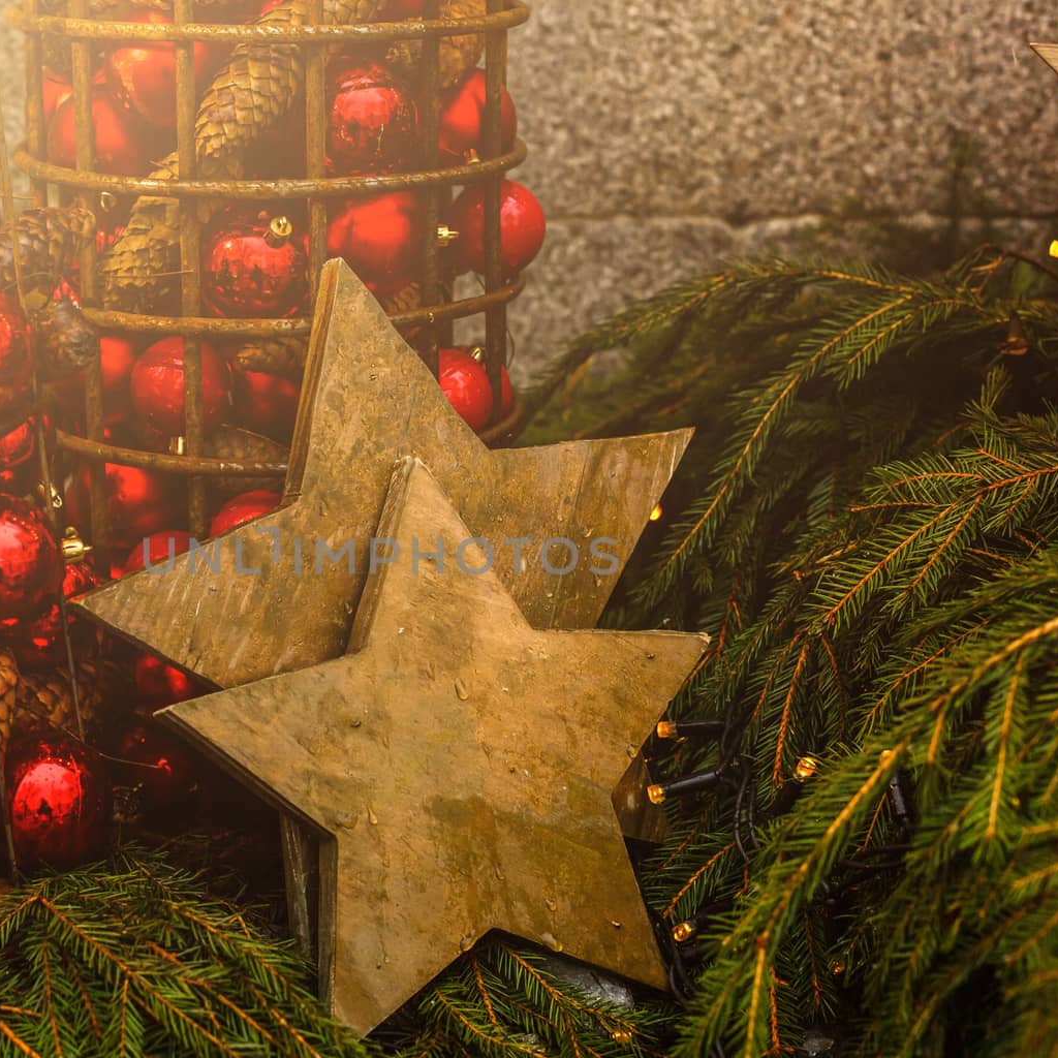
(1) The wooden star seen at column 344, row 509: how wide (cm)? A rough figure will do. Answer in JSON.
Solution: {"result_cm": 29}
